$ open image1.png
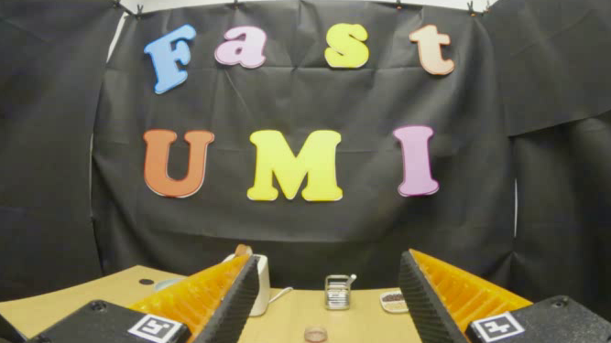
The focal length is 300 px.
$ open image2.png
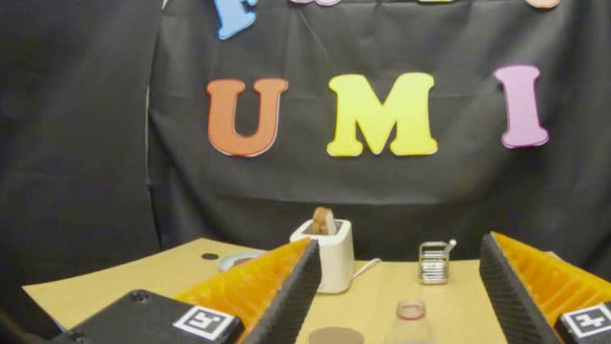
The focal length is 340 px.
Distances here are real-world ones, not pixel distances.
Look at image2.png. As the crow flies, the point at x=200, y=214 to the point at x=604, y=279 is 152.2cm.
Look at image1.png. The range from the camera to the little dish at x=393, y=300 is 79.9cm.
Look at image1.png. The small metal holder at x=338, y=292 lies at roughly 82.4cm from the camera.
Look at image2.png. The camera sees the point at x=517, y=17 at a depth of 85.7cm.
